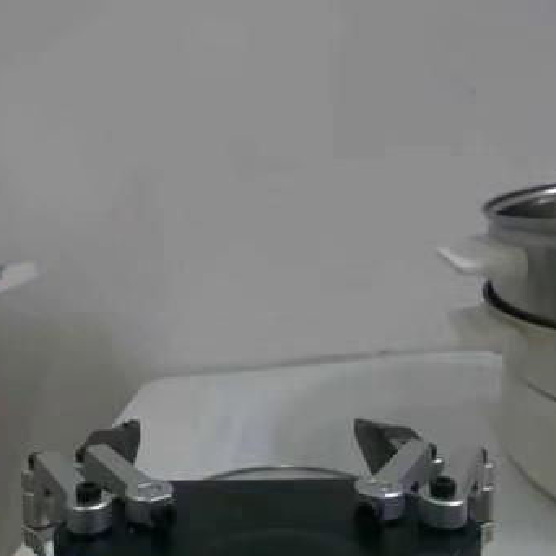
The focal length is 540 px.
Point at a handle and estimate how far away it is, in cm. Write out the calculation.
Pixel: (478, 256)
Opposite edges: (443, 257), (525, 257)
Size in the image = 525 - 443 = 82 px
Real size ≈ 5.6 cm
Distance = focal length · real size / size in the image = 540 · 5.6 / 82 = 36.9 cm
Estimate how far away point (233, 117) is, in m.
0.702
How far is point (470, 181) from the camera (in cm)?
67.0
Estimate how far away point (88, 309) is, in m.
0.811
